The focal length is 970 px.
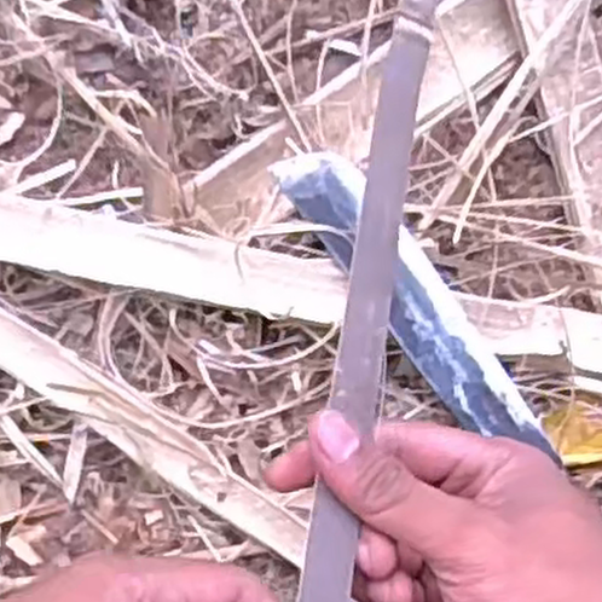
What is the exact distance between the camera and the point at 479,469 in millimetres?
313

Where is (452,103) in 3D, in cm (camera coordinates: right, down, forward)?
(8.3, -10.5, 54.2)

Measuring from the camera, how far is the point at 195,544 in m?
0.523

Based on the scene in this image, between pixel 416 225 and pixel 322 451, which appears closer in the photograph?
pixel 322 451

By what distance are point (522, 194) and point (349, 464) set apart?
297 mm

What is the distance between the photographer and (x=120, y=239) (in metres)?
0.514

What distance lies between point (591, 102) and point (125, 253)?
0.261 meters

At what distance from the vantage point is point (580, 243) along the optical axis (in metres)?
0.538

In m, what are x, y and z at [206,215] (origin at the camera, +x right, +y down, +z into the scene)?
(-0.049, -0.043, 0.532)

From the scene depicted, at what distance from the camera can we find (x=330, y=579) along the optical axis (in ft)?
0.946

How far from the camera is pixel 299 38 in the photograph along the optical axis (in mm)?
543

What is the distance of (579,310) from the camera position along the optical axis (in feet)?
1.769

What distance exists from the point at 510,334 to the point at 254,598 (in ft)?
0.925

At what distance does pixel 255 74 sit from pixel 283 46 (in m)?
0.021

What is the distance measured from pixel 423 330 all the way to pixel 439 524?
0.773 feet

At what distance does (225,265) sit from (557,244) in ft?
0.610

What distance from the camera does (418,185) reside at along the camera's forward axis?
21.33 inches

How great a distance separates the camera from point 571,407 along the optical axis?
531 millimetres

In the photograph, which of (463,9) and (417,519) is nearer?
(417,519)

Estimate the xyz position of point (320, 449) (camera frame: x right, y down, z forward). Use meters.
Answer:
(0.006, 0.046, 0.298)
